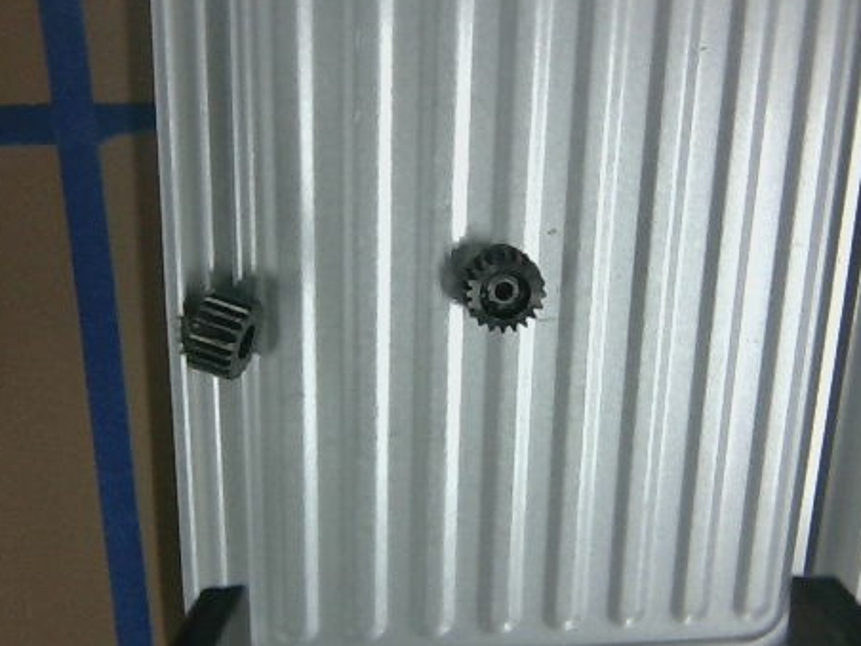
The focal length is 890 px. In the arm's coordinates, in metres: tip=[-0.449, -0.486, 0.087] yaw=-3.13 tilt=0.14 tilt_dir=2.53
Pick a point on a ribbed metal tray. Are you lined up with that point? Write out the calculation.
Ribbed metal tray: at (692, 204)
Where the gripper would land: (451, 422)
Error right in the image ≈ 0.068 m
Error up in the image ≈ 0.060 m
Image right, in the arm's axes = (cos(yaw), sin(yaw)) = (cos(-3.13), sin(-3.13)) = (-1.000, -0.012)
Image up, in the arm's axes = (-sin(yaw), cos(yaw)) = (0.012, -1.000)
Move = error right × image right + error up × image up = 0.068 × (-1.000, -0.012) + 0.060 × (0.012, -1.000) = (-0.067, -0.061) m
New position = tip + move = (-0.449, -0.486) + (-0.067, -0.061) = (-0.516, -0.547) m
Distance to move = √((-0.067)² + (-0.061)²) = 0.091 m
Lined up (within 0.02 m)? 0.091 ≥ 0.02, so no
